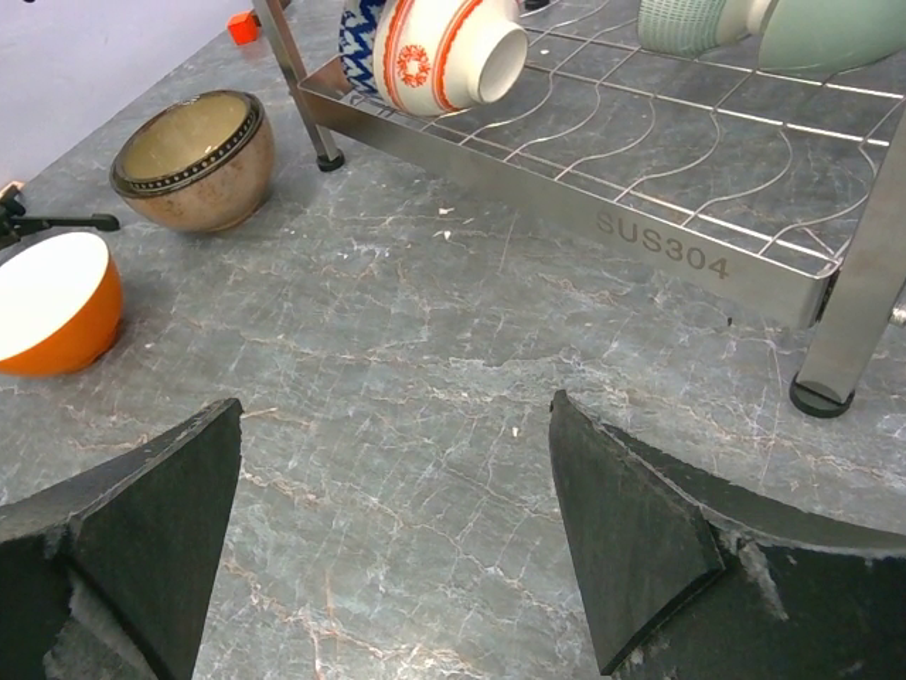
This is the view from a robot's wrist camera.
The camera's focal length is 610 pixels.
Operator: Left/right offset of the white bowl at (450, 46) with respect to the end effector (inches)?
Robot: Should be 1.2 in to the right.
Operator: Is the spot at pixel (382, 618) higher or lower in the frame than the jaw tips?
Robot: In the frame, the spot at pixel (382, 618) appears lower than the jaw tips.
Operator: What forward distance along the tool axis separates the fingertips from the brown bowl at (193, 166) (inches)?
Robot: About 11.2 in along the axis.
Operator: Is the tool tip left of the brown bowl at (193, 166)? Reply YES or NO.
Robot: NO.
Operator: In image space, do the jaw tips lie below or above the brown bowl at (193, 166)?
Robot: The jaw tips appear below the brown bowl at (193, 166) in the photo.
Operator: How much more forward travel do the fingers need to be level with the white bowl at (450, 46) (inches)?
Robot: Roughly 11.0 in ahead of the tips.
